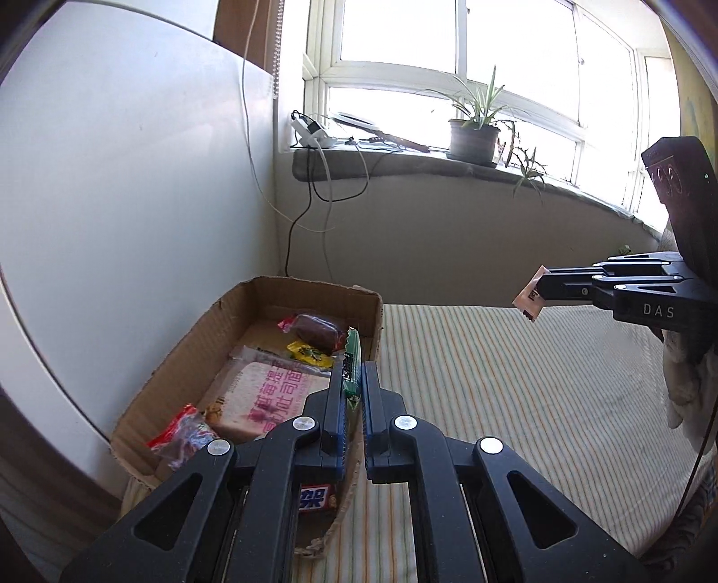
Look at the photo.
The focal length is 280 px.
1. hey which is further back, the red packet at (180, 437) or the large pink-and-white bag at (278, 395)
the large pink-and-white bag
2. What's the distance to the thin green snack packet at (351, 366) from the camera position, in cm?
12.0 cm
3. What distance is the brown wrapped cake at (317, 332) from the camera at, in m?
0.283 m
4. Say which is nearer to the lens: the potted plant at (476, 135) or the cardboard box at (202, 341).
the cardboard box
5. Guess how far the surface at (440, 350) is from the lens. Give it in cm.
31.3 cm
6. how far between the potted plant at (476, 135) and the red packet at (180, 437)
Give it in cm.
78.4 cm
